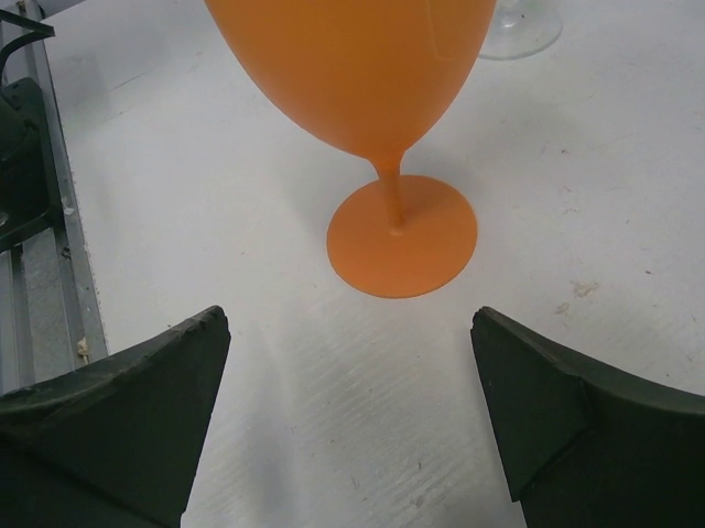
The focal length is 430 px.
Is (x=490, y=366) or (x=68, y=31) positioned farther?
(x=68, y=31)

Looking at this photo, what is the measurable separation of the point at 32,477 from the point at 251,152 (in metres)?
0.24

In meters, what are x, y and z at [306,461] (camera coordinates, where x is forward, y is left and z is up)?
(0.168, 0.019, -0.077)

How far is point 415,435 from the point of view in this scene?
165 mm

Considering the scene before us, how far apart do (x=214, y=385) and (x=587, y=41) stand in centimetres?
29.4

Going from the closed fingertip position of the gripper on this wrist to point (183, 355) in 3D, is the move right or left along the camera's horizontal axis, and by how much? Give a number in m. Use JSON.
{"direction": "left", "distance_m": 0.043}

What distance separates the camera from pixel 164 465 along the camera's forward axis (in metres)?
0.10

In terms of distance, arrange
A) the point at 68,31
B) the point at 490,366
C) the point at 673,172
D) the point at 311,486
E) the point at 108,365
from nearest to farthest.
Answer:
1. the point at 108,365
2. the point at 490,366
3. the point at 311,486
4. the point at 673,172
5. the point at 68,31

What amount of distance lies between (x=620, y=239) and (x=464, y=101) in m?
0.12

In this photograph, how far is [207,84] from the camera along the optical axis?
1.075 feet

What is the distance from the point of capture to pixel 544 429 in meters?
0.10

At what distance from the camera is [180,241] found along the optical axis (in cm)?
24.4

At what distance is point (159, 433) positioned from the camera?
98mm

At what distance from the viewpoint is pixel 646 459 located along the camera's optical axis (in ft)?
0.20

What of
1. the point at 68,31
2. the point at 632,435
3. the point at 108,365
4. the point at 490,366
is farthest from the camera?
the point at 68,31

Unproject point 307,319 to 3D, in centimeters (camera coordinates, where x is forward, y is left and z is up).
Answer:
(20.1, 2.2, -2.5)

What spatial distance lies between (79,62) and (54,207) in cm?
19.6

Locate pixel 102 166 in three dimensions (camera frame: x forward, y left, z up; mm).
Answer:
(297, 176, 70)

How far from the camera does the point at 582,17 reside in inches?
11.09

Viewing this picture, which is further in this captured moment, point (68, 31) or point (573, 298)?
point (68, 31)

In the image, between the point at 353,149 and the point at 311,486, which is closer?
the point at 353,149

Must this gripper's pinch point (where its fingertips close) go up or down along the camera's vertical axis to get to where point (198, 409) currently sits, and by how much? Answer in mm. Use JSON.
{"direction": "down", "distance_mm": 23}

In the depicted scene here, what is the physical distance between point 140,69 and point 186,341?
34.0 centimetres

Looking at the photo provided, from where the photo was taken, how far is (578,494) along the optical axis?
0.08 metres

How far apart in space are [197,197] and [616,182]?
0.755ft

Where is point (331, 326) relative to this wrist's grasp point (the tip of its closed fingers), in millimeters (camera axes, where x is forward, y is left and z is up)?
(48, 9, -10)

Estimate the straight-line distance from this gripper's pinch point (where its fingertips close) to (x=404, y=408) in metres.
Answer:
0.05
